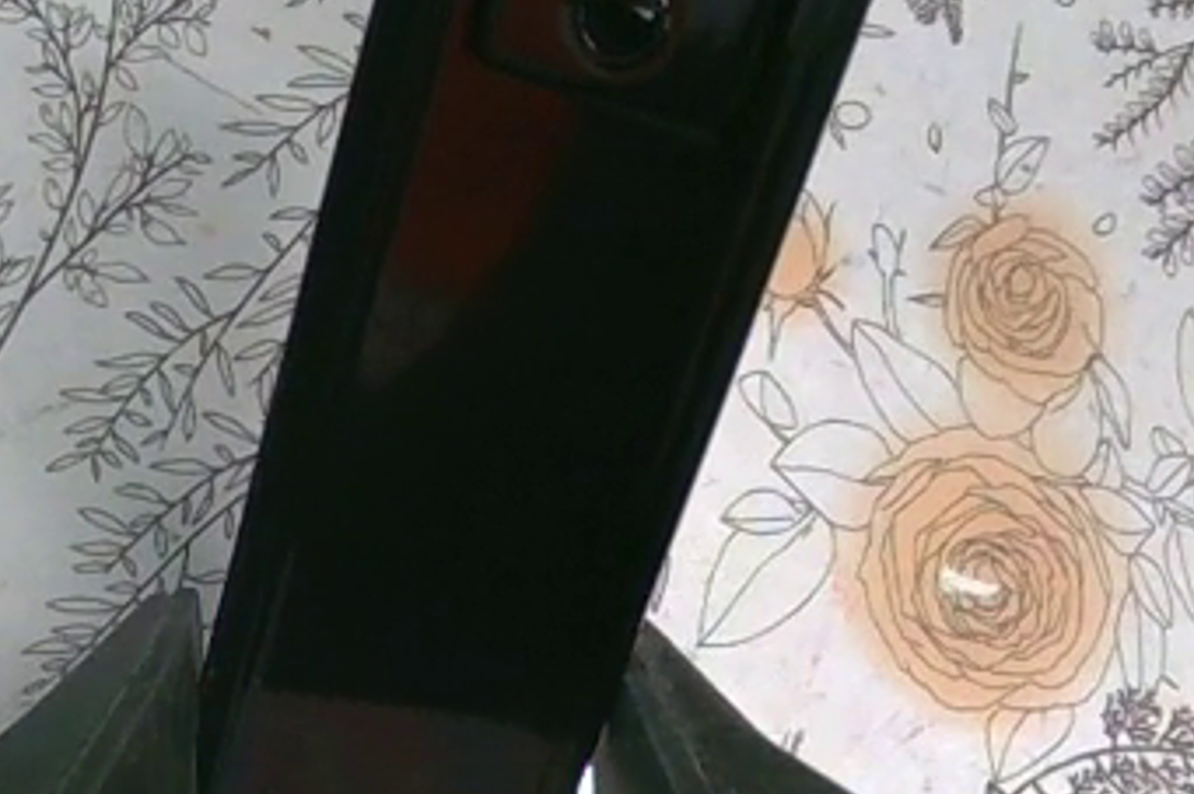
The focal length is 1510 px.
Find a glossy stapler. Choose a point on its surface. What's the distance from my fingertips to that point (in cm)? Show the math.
Where the fingertips would meet: pixel (405, 632), depth ≈ 14.9 cm
Glossy stapler: pixel (579, 285), depth ≈ 10.9 cm
Forward = object depth − fingertip depth = 10.9 − 14.9 = -4.0 cm
Right of the fingertips ≈ 1.3 cm
Down from the fingertips ≈ -3.0 cm
Straight-line distance = √(forward² + right² + down²) = √((-4.0)² + 1.3² + (-3.0)²) = 5.2 cm
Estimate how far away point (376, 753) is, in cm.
12.4
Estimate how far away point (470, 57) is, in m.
0.10
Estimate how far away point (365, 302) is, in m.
0.11
